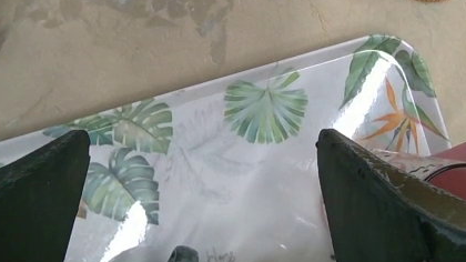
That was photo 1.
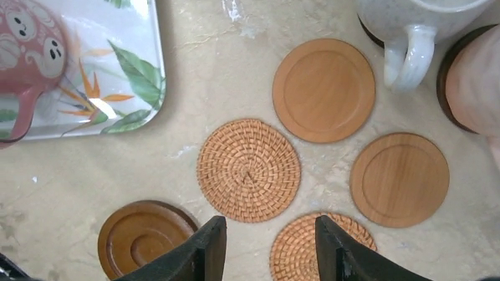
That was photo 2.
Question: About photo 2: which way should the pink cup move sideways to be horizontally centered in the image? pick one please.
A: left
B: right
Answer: B

